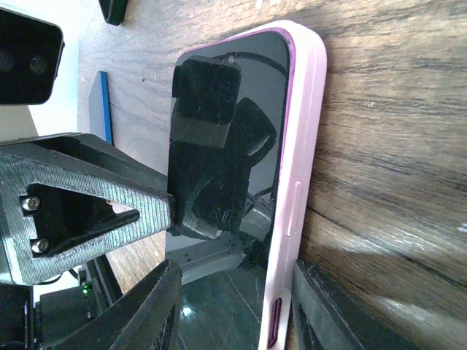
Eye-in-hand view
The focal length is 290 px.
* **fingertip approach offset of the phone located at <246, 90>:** 1in
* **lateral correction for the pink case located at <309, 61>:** right
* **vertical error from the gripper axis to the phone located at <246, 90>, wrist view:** up by 2in
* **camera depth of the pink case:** 3in
